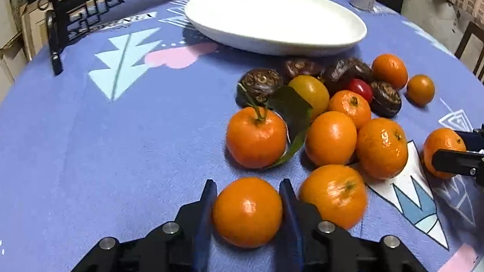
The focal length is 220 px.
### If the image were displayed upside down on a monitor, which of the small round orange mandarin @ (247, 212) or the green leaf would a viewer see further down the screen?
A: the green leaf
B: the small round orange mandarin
A

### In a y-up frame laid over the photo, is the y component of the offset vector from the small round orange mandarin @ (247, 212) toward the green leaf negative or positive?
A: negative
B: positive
B

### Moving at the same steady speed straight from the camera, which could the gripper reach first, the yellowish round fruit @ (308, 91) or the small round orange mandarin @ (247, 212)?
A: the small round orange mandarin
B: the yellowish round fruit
A

